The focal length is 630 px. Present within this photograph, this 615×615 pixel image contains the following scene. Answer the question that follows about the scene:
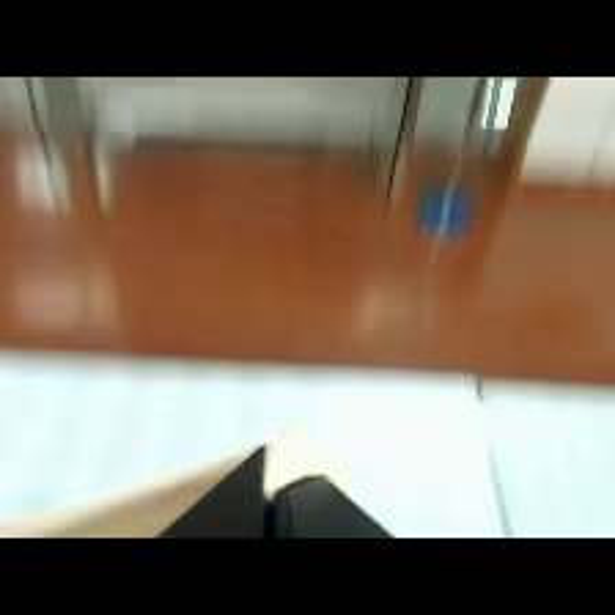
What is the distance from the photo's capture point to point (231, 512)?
14.4 centimetres
